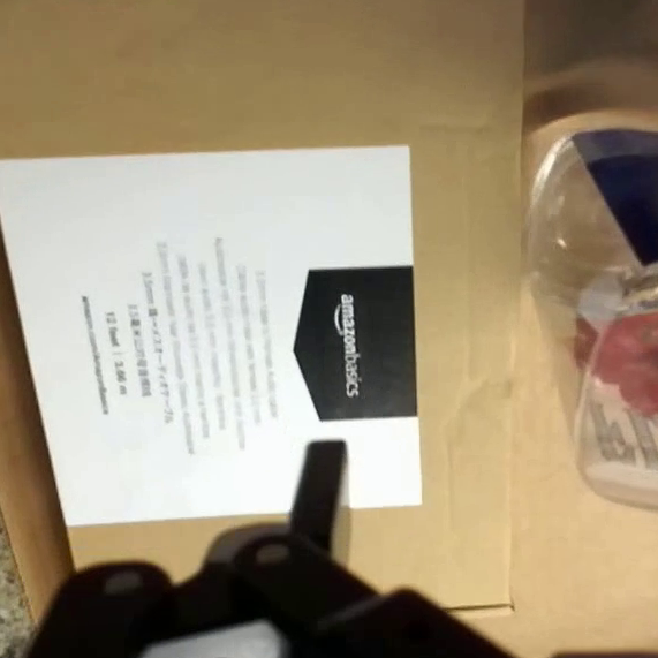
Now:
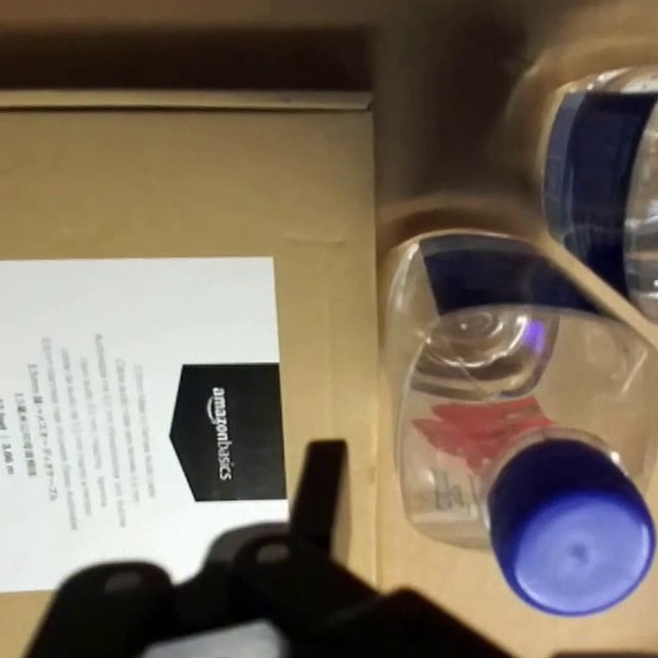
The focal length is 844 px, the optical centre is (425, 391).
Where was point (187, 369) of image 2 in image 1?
[313, 274]
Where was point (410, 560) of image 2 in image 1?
[535, 484]
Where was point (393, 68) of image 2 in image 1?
out of view
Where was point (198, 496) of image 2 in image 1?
[323, 414]
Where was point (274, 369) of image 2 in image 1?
[408, 273]
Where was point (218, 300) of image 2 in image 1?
[348, 196]
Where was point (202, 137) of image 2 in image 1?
[334, 8]
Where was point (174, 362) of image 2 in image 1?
[300, 267]
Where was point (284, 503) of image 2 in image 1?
[413, 421]
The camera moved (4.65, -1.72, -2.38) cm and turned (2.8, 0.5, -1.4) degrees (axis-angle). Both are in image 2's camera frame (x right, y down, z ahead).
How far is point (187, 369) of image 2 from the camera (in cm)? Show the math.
Same point in image 1: (313, 274)
Lens distortion: small
Corrected for the turn = (313, 274) rotated by (-2.8, -0.5, 1.4) degrees = (309, 313)
Disparity in x = 309 − 187 = 122 px
Pixels from centre = 309 − 425 = -116 px
Depth = (focal length × move right − pixels from centre × move ahead) ÷ disparity = (844 × 4.65 − (-116) × (-2.38)) ÷ 122 = (3924.6 − 276.08) ÷ 122 = 3648.52 ÷ 122 = 29.9 cm
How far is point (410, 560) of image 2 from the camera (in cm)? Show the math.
Same point in image 1: (535, 484)
Lens distortion: small
Corrected for the turn = (535, 484) rotated by (-2.8, -0.5, 1.4) degrees = (525, 528)
Disparity in x = 525 − 410 = 115 px
Pixels from centre = 525 − 425 = 100 px
Depth = (focal length × move right − pixels from centre × move ahead) ÷ disparity = (844 × 4.65 − 100 × (-2.38)) ÷ 115 = (3924.6 − (-238)) ÷ 115 = 4162.6 ÷ 115 = 36.2 cm
